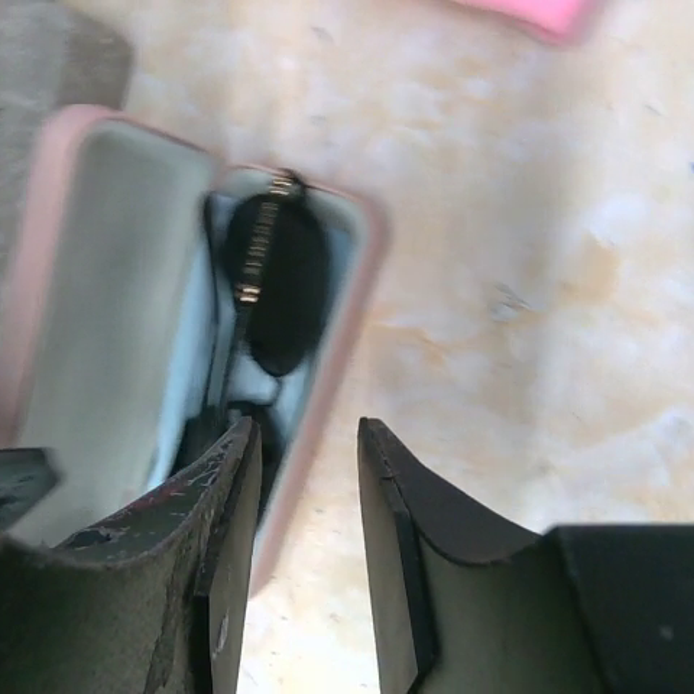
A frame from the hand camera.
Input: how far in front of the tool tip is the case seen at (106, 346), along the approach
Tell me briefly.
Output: Roughly 0.040 m ahead of the tips.
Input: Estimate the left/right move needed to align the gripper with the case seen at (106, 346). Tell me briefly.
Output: 0.068 m to the left, approximately.
